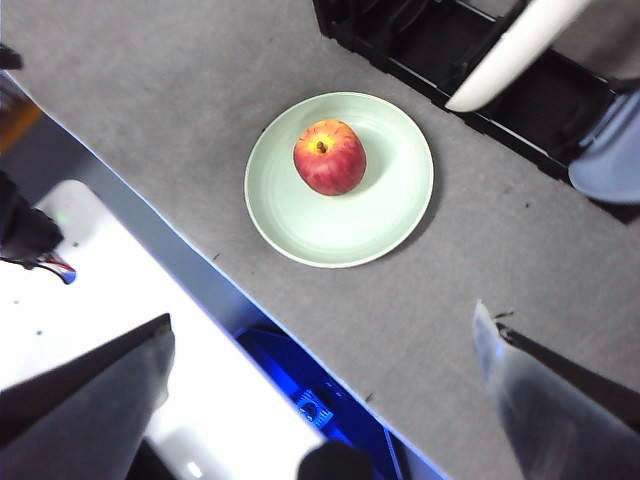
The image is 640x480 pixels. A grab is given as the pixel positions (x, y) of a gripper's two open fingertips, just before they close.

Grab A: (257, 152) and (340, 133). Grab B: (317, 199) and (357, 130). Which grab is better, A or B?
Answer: B

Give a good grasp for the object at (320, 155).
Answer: [[288, 175], [372, 147]]

